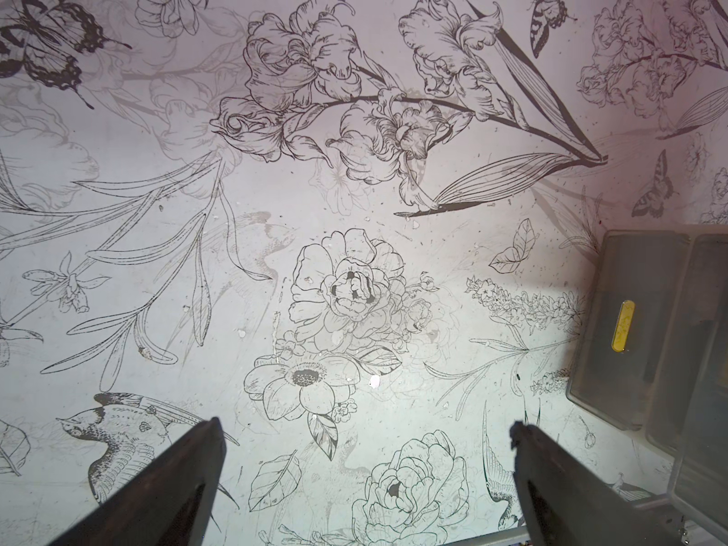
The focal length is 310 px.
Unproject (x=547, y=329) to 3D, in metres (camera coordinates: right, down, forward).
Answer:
(0.214, 0.061, 0.354)

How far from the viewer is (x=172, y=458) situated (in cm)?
7.8

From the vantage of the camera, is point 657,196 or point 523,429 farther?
point 657,196

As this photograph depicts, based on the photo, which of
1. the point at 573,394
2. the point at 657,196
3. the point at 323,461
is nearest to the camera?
the point at 323,461

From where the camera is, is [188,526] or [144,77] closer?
[188,526]

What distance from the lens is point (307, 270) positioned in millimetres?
260

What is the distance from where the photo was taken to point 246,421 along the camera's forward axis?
0.854 ft

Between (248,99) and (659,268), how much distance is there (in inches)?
15.75

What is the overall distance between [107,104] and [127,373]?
176 mm

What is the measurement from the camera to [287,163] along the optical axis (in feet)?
0.801

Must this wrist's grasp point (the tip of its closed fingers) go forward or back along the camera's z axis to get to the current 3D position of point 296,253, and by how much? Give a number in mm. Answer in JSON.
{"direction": "forward", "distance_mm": 159}

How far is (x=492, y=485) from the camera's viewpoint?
1.170 feet

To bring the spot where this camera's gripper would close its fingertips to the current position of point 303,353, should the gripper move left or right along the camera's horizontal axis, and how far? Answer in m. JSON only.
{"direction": "left", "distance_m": 0.054}

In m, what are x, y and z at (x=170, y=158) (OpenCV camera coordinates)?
(-0.138, -0.077, 0.220)

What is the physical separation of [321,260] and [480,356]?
0.197 meters

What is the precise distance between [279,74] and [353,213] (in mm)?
114

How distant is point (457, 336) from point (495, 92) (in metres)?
0.230

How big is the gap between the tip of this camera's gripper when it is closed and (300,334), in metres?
0.178

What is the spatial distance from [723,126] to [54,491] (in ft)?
2.653

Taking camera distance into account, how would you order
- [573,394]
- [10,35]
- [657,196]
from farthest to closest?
[657,196]
[573,394]
[10,35]

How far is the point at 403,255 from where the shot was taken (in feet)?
0.936

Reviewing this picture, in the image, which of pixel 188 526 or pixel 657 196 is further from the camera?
pixel 657 196

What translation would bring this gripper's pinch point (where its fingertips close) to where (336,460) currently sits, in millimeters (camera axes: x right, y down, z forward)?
(-27, 115, 194)

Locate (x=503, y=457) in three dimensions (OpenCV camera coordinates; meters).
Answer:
(0.161, 0.201, 0.356)

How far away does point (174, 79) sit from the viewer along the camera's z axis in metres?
0.214

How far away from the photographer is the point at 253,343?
0.254m

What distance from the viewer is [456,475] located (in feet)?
1.110
